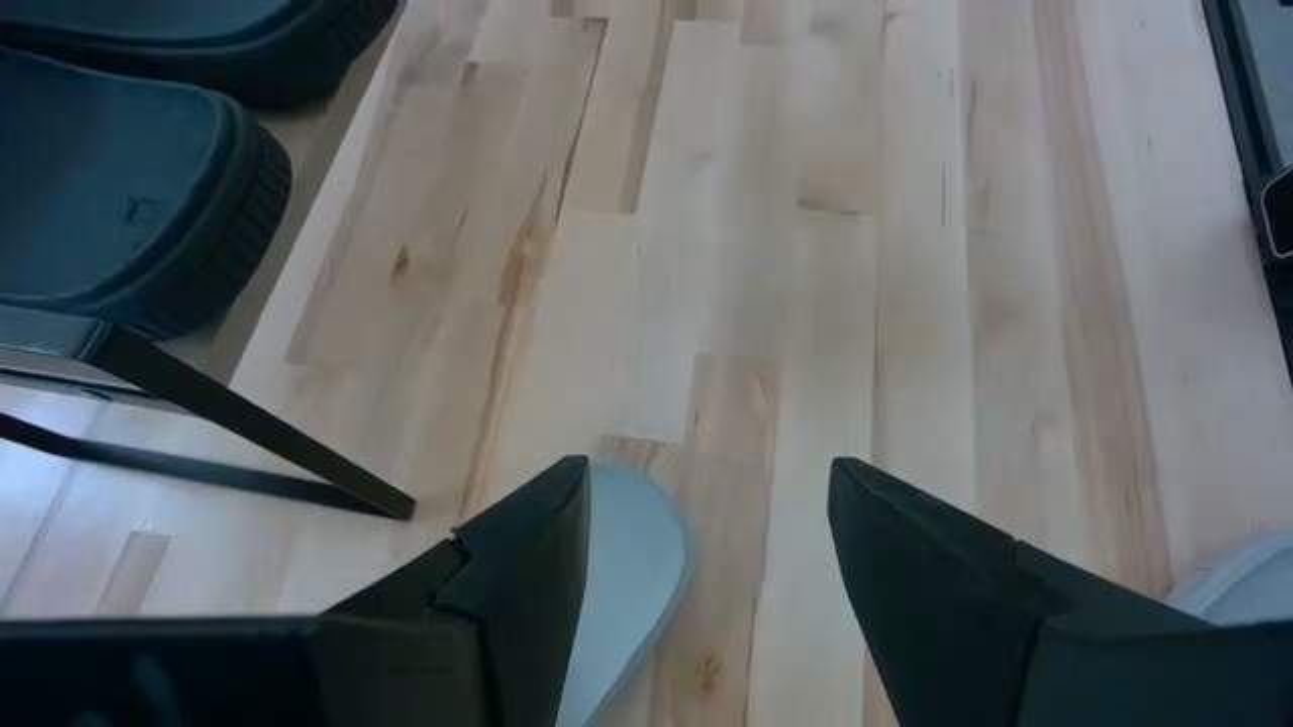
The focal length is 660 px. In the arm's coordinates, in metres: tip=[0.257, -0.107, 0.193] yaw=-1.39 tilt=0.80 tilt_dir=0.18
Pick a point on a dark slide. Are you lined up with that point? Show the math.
Dark slide: pixel (146, 180)
Where the gripper would land if it went straight down: (682, 609)
Error right in the image ≈ -0.134 m
Error up in the image ≈ 0.080 m
Image right, in the arm's axes = (cos(yaw), sin(yaw)) = (cos(-1.39), sin(-1.39)) = (0.180, -0.984)
Image up, in the arm's axes = (-sin(yaw), cos(yaw)) = (0.984, 0.180)
Move = error right × image right + error up × image up = -0.134 × (0.180, -0.984) + 0.080 × (0.984, 0.180) = (0.055, 0.146) m
Target = tip + move = (0.257, -0.107) + (0.055, 0.146) = (0.312, 0.039) m
Length of the move = √(0.055² + 0.146²) = 0.156 m
Lined up (within 0.02 m)? 0.156 ≥ 0.02, so no
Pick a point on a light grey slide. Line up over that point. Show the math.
Light grey slide: pixel (639, 542)
Where the gripper would land if it went straight down: (682, 609)
Error right in the image ≈ -0.018 m
Error up in the image ≈ 0.024 m
Image right, in the arm's axes = (cos(yaw), sin(yaw)) = (cos(-1.39), sin(-1.39)) = (0.180, -0.984)
Image up, in the arm's axes = (-sin(yaw), cos(yaw)) = (0.984, 0.180)
Move = error right × image right + error up × image up = -0.018 × (0.180, -0.984) + 0.024 × (0.984, 0.180) = (0.020, 0.022) m
Target = tip + move = (0.257, -0.107) + (0.020, 0.022) = (0.277, -0.085) m
Length of the move = √(0.020² + 0.022²) = 0.030 m
Already lined up (within 0.02 m)? 0.030 ≥ 0.02, so no
